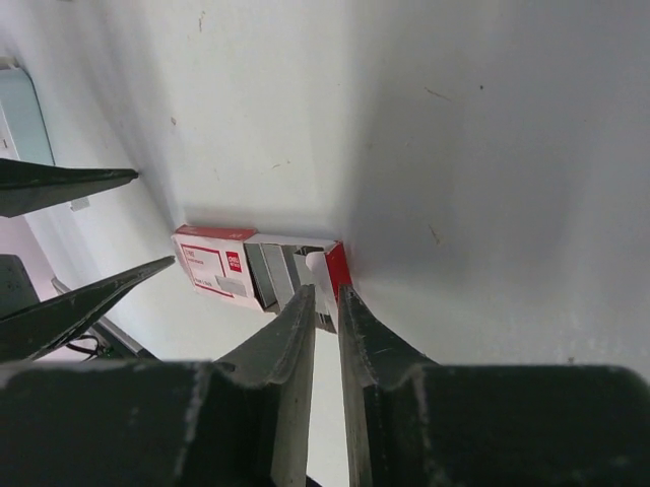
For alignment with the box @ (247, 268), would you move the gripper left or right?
left
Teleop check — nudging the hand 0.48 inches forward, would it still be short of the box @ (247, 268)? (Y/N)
Y.
